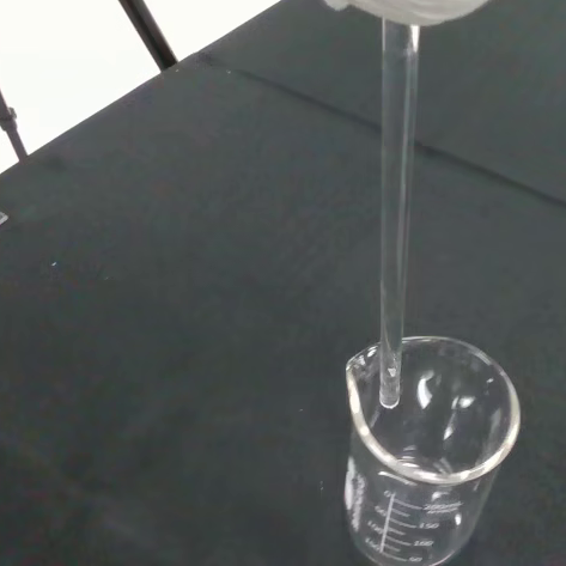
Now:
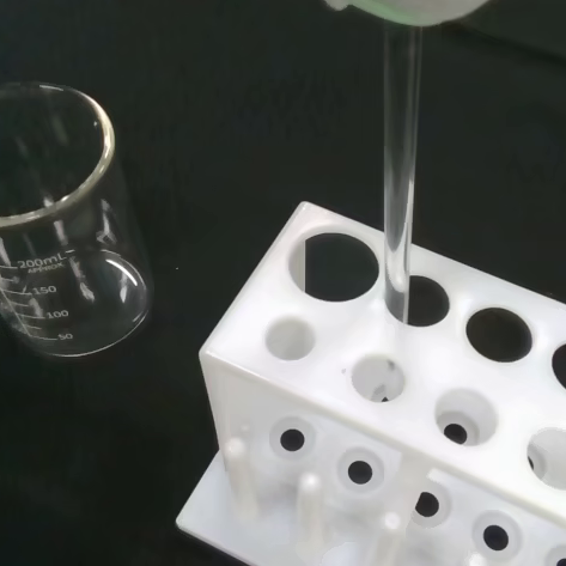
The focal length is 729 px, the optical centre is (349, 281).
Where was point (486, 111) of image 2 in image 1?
out of view
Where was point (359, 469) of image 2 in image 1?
out of view
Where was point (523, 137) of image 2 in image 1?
out of view
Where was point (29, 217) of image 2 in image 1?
[462, 477]
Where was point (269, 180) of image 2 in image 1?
[565, 410]
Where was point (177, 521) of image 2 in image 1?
out of view
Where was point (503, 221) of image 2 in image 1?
out of view
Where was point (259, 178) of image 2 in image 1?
[555, 408]
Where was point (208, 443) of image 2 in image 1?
out of view
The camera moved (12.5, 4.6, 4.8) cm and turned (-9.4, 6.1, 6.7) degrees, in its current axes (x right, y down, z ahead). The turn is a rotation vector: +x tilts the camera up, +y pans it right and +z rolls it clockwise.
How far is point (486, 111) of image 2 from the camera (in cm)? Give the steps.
In image 1: out of view, so can't triangulate
Estimated depth ~ 43.0 cm
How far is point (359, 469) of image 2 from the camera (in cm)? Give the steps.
In image 1: out of view, so can't triangulate
Estimated depth ~ 29.5 cm
